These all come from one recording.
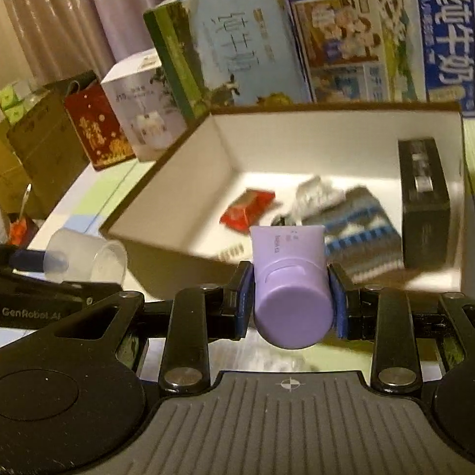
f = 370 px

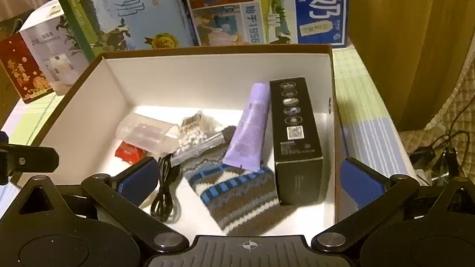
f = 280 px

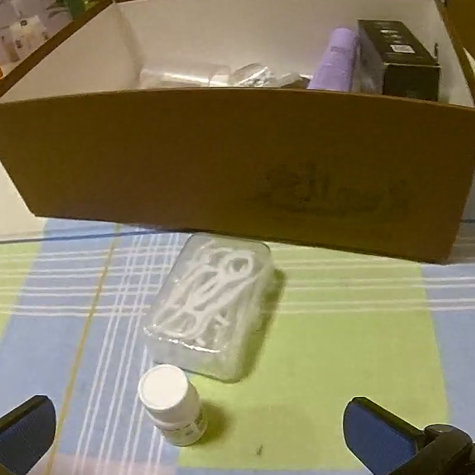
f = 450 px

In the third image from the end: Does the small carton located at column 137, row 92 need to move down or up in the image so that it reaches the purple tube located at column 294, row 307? down
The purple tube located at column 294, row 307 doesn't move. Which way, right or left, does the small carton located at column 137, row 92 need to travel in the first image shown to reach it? right
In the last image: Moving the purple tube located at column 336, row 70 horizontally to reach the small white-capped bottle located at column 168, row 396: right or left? left
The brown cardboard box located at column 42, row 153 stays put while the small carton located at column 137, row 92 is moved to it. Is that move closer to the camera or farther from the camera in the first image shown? farther
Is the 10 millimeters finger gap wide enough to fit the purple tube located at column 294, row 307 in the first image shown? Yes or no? no
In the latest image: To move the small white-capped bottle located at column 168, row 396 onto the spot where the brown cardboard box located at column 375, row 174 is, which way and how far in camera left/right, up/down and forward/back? right by 112 millimeters / up by 113 millimeters / forward by 29 millimeters
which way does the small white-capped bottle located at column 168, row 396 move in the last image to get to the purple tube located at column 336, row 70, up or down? up
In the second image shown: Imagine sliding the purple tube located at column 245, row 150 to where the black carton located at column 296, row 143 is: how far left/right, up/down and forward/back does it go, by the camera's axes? right by 49 millimeters / up by 22 millimeters / back by 76 millimeters
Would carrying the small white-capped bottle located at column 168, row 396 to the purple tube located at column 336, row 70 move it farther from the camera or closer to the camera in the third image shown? farther
